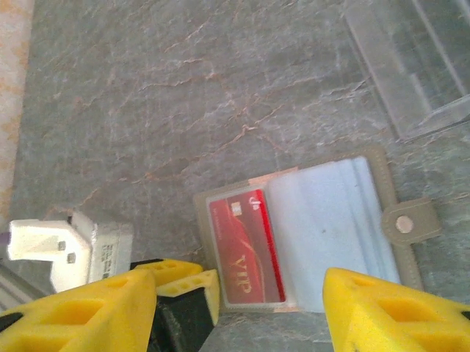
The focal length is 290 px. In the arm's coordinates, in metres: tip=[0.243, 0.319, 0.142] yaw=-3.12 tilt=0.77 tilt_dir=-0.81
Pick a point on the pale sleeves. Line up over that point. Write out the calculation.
Pale sleeves: pixel (323, 220)
Where the gripper would land: (339, 237)
Error right in the image ~ -0.011 m
Error up in the image ~ 0.012 m
Image right, in the arm's axes = (cos(yaw), sin(yaw)) = (cos(-3.12), sin(-3.12)) = (-1.000, -0.022)
Image up, in the arm's axes = (-sin(yaw), cos(yaw)) = (0.022, -1.000)
Move = error right * image right + error up * image up = -0.011 * (-1.000, -0.022) + 0.012 * (0.022, -1.000) = (0.011, -0.012) m
Target = tip + move = (0.243, 0.319) + (0.011, -0.012) = (0.254, 0.307) m
Distance to move = sqrt(0.011**2 + (-0.012)**2) = 0.016 m
Lined up before the move (within 0.02 m)? 0.016 < 0.02, so yes
